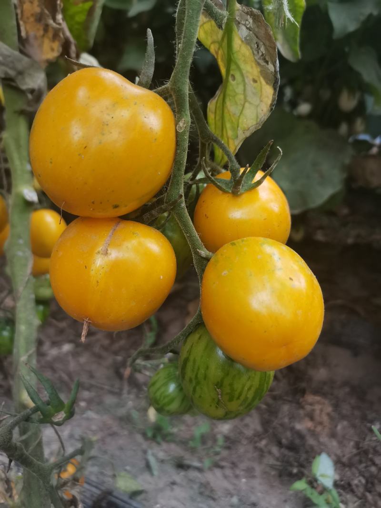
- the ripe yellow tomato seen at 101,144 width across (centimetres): 5.7
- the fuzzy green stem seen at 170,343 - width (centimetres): 0.4
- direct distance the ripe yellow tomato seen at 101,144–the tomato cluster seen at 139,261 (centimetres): 5.0
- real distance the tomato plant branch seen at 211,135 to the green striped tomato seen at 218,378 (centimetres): 11.3
